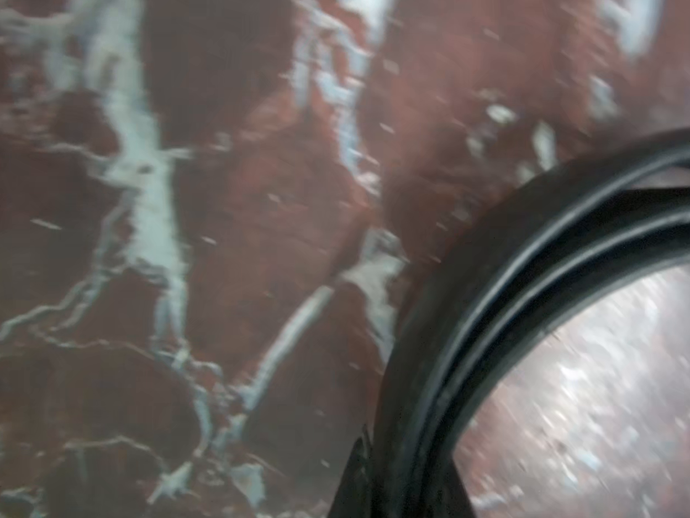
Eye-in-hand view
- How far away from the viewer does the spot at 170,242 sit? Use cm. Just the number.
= 11.7
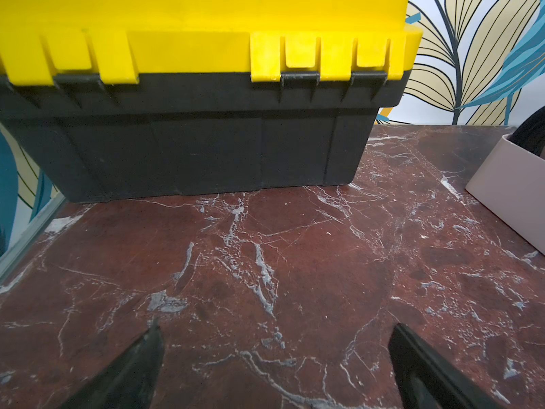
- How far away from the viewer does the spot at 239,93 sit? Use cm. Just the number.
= 18.0
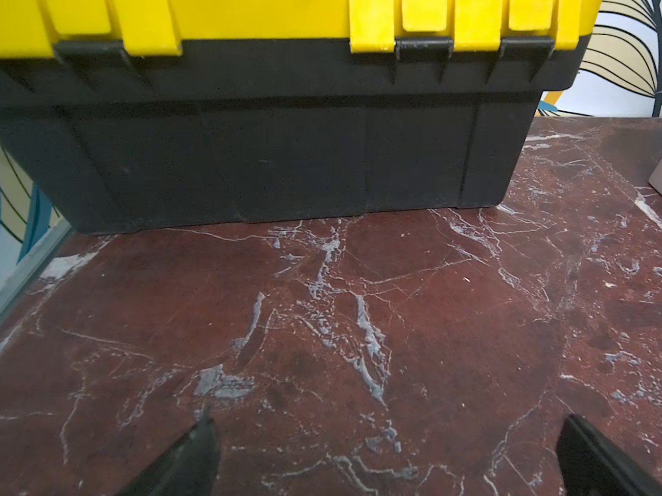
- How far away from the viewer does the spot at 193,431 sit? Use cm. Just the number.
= 9.4
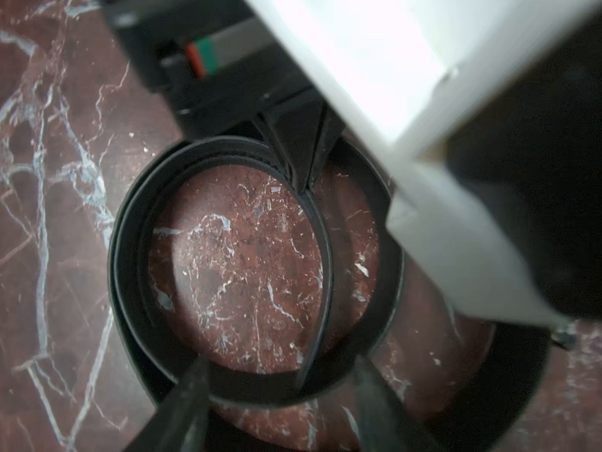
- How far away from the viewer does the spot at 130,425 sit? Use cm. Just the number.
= 15.6
